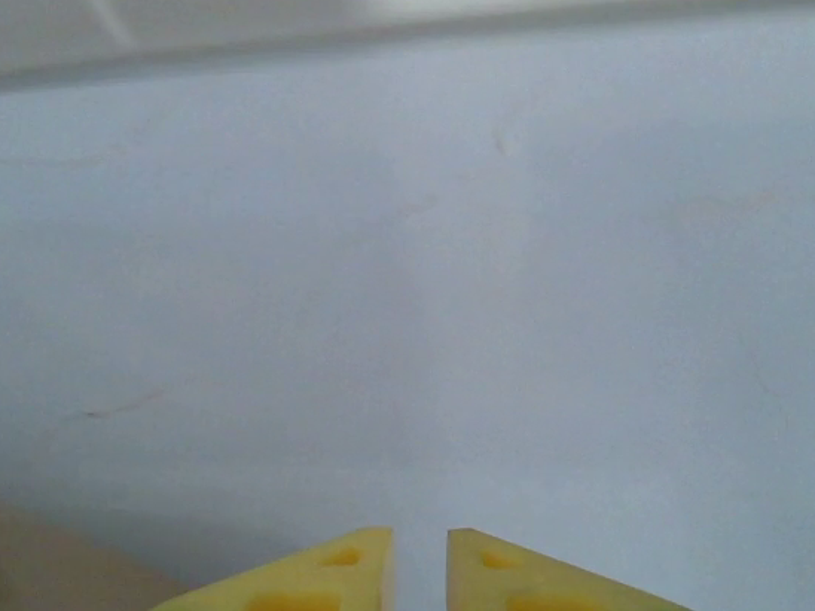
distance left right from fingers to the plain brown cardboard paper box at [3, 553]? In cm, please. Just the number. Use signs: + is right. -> -19.6
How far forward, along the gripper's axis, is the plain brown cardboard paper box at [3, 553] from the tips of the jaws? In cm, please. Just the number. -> 13.0
